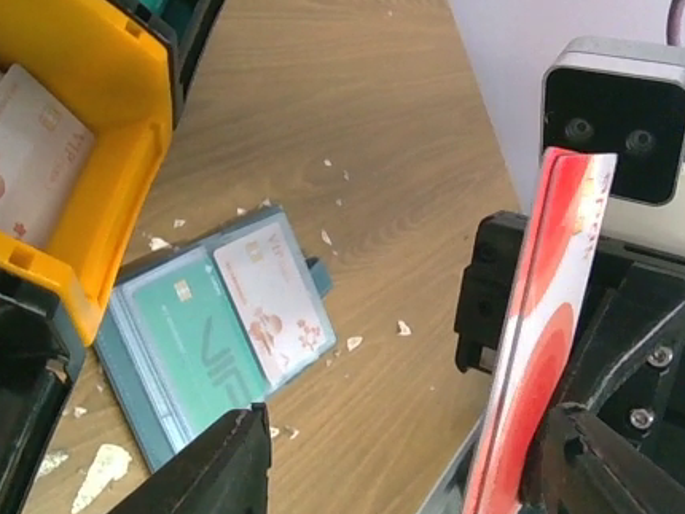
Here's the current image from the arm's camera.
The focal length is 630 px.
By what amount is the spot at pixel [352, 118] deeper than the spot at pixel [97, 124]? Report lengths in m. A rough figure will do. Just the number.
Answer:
0.21
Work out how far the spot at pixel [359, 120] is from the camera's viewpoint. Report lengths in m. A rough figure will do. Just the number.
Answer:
0.53
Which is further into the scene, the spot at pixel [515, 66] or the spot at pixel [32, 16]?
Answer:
spot at pixel [515, 66]
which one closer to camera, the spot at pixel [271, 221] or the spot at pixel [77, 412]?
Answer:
spot at pixel [77, 412]
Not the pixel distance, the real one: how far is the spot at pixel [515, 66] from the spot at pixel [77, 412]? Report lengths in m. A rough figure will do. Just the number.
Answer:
0.66
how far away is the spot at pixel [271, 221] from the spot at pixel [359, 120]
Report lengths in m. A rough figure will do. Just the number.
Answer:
0.17
